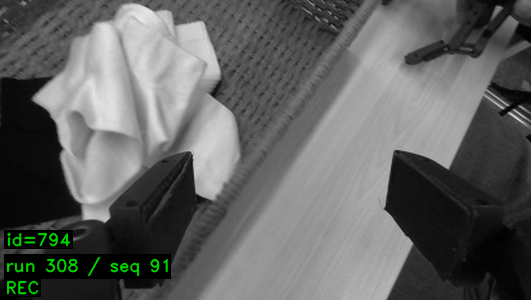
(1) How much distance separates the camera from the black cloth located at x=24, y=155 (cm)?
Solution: approximately 19.7 cm
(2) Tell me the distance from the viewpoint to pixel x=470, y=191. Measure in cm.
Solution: approximately 6.8 cm
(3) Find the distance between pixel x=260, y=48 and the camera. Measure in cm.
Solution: approximately 28.4 cm
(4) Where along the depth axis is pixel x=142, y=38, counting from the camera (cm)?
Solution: approximately 20.4 cm
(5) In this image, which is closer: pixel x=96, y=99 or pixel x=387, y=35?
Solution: pixel x=96, y=99
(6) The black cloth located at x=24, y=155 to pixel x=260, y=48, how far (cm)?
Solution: approximately 22.2 cm
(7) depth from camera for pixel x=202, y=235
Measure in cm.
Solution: approximately 12.6 cm
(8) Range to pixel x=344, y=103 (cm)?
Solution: approximately 29.3 cm
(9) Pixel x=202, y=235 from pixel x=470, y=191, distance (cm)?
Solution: approximately 10.4 cm
